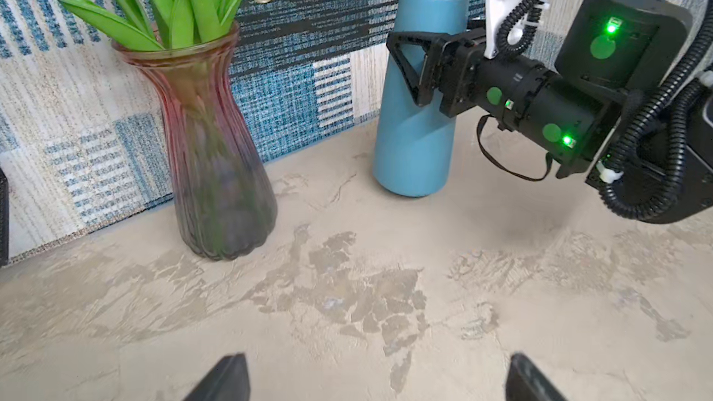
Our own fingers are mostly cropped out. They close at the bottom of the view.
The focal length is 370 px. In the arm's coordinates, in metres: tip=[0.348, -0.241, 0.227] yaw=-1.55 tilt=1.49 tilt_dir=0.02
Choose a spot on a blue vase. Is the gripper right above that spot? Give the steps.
Blue vase: pixel (414, 152)
Spot straight below the gripper: below the image
Gap right in the image ~ 0.052 m
Gap up in the image ~ 0.327 m
Image right, in the arm's axes = (cos(yaw), sin(yaw)) = (cos(-1.55), sin(-1.55)) = (0.021, -1.000)
Image up, in the arm's axes = (-sin(yaw), cos(yaw)) = (1.000, 0.021)
Move = gap right * image right + gap up * image up = 0.052 * (0.021, -1.000) + 0.327 * (1.000, 0.021) = (0.328, -0.045) m
New position = tip + move = (0.348, -0.241) + (0.328, -0.045) = (0.676, -0.286) m
Distance to move = sqrt(0.328**2 + (-0.045)**2) = 0.331 m
Lined up (within 0.02 m)? 0.331 >= 0.02, so no
